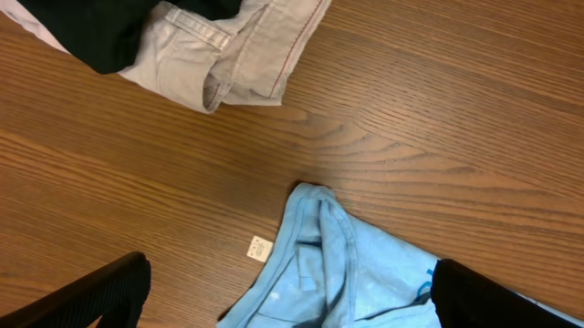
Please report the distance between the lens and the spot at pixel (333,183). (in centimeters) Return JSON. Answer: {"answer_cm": 31.9}
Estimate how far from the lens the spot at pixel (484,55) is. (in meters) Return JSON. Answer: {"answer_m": 0.296}
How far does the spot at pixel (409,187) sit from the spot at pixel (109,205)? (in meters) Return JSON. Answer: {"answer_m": 0.332}
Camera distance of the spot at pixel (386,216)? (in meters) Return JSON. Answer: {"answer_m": 0.322}
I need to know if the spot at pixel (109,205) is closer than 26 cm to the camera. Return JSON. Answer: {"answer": false}
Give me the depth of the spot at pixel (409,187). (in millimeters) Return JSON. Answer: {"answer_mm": 317}
